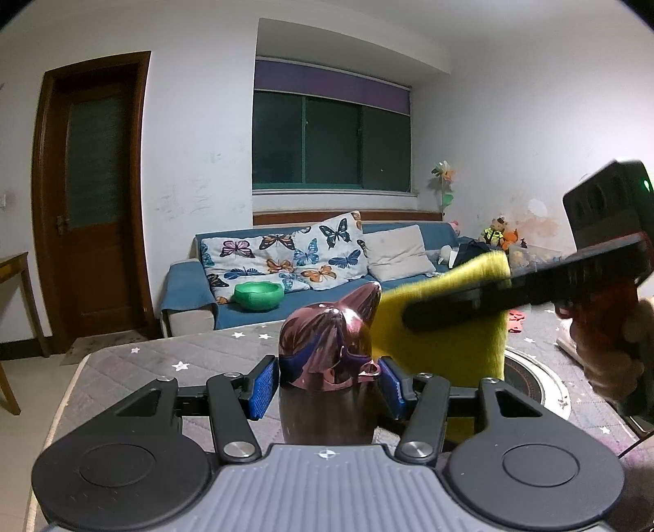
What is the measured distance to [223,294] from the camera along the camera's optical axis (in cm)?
161.6

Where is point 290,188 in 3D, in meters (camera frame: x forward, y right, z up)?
(2.678, -0.348, 0.925)

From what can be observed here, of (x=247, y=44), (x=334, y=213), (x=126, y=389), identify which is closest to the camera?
(x=126, y=389)

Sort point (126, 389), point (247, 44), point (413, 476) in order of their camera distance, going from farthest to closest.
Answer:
point (247, 44) → point (126, 389) → point (413, 476)

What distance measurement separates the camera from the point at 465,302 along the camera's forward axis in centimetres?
14.9

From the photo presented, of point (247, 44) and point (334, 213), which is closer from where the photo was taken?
point (247, 44)

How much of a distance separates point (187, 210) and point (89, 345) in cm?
122.4

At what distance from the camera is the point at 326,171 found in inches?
110.61

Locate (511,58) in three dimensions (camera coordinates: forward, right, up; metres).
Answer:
(1.723, 1.619, 2.034)

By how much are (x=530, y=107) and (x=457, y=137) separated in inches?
34.58

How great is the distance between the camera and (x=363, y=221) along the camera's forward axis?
2584 millimetres

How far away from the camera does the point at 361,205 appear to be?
2.876m

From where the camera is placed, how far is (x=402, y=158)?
3100 millimetres

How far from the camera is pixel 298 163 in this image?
2.664 m

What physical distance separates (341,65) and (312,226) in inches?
75.19

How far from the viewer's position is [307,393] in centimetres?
12.6

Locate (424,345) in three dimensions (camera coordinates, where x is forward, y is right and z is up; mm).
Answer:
(169, 56, -33)

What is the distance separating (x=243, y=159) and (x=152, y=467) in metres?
2.084

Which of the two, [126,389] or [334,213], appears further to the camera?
[334,213]

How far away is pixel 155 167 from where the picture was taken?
160.4cm

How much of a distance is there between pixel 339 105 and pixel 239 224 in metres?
1.729

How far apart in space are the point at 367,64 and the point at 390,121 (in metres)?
0.711

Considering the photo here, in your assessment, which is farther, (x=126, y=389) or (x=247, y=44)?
(x=247, y=44)
